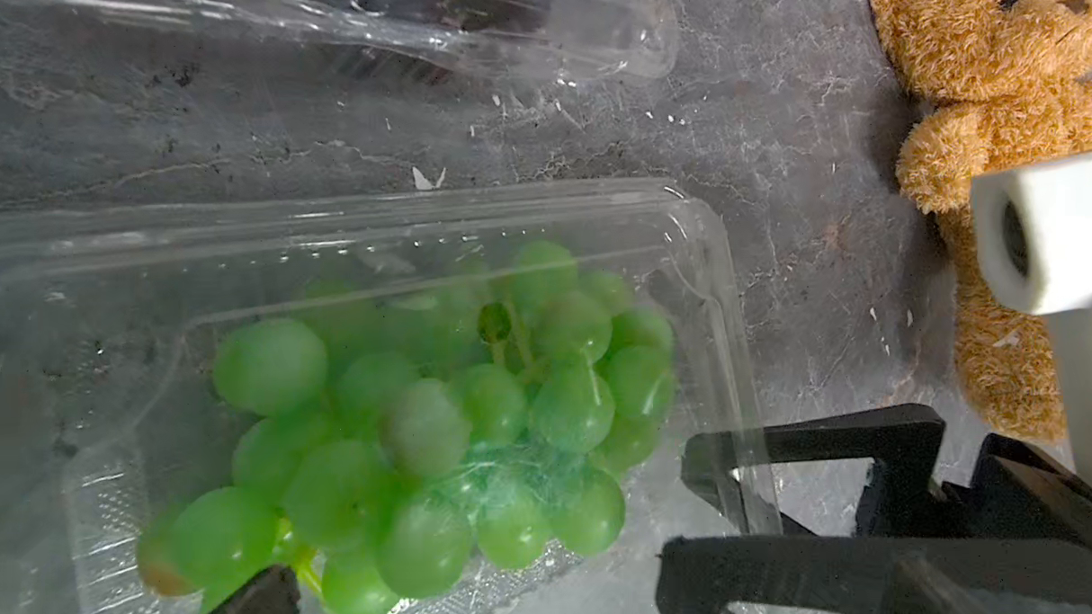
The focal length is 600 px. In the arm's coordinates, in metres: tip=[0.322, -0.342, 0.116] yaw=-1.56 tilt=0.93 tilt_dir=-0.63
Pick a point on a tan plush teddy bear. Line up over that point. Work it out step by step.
Tan plush teddy bear: at (994, 12)
Where the gripper would land: (477, 569)
Error right in the image ~ 0.322 m
Error up in the image ~ 0.249 m
Image right, in the arm's axes = (cos(yaw), sin(yaw)) = (cos(-1.56), sin(-1.56)) = (0.011, -1.000)
Image up, in the arm's axes = (-sin(yaw), cos(yaw)) = (1.000, 0.011)
Move = error right * image right + error up * image up = 0.322 * (0.011, -1.000) + 0.249 * (1.000, 0.011) = (0.253, -0.319) m
New position = tip + move = (0.322, -0.342) + (0.253, -0.319) = (0.575, -0.661) m
Length of the move = sqrt(0.253**2 + (-0.319)**2) = 0.407 m
Lined up to begin with (within 0.02 m)? 0.407 >= 0.02, so no
